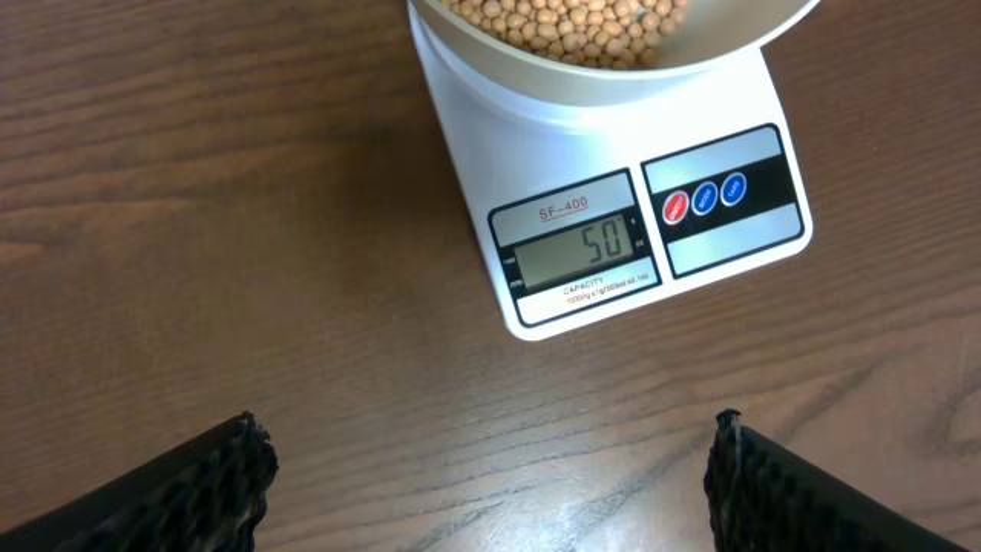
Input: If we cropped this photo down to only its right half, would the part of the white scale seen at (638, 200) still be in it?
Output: yes
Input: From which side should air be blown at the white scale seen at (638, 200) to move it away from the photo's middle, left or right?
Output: left
